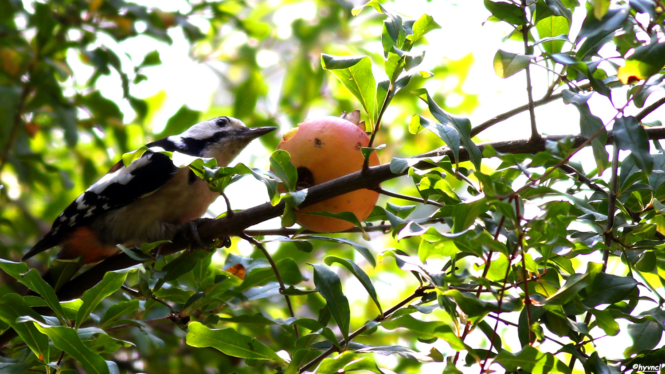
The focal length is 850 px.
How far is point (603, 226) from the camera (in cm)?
36.4
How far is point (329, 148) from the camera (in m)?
0.408
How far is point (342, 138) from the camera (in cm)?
40.9
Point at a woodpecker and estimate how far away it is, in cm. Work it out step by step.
Position in the image: (145, 194)
Edge pixels: (23, 260), (275, 127)
Size in pixels = sqrt((275 - 23)^2 + (260 - 127)^2) = 285 px
Actual size ≈ 18.5 cm
Distance from the camera = focal length * actual size / size in pixels = 850 * 18.5 / 285 = 55.2 cm
